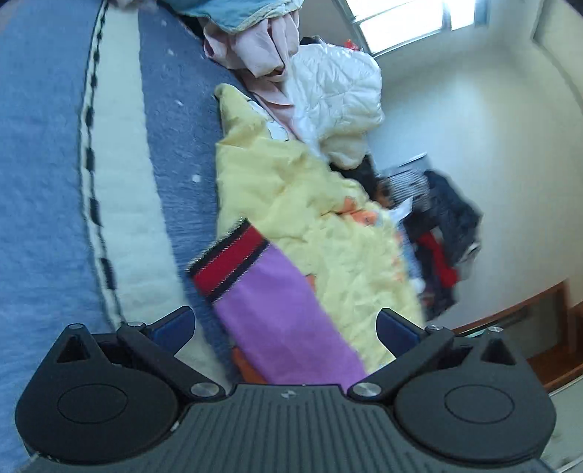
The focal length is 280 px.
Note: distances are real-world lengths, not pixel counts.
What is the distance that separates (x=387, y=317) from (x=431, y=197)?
207.8 centimetres

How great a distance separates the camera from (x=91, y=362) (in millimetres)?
58

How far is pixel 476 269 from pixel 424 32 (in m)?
2.319

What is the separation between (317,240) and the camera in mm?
331

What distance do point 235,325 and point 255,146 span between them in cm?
19.8

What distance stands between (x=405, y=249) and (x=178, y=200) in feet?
3.694

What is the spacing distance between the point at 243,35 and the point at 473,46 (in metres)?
3.153

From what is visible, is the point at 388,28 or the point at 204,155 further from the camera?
the point at 388,28

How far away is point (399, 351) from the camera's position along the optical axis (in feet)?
0.345

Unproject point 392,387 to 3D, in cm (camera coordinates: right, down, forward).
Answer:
(2.7, 3.9, 6.1)

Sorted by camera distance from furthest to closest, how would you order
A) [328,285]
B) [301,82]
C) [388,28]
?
[388,28] > [301,82] > [328,285]

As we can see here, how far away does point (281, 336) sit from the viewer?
0.210 meters

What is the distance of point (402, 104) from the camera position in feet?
8.354

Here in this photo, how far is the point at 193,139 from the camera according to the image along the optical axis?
0.255 metres

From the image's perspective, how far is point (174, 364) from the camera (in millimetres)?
68

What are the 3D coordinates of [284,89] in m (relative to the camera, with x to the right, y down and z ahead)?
(-0.012, -0.285, 0.483)

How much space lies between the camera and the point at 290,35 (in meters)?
0.405

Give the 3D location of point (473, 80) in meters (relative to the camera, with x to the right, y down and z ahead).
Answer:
(1.966, -1.703, 2.129)

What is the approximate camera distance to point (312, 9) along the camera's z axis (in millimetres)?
1436

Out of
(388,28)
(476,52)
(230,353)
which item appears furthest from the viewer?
(476,52)

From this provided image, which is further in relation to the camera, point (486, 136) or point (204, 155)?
point (486, 136)

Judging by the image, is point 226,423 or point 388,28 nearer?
point 226,423

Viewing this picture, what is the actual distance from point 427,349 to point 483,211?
2.793 meters
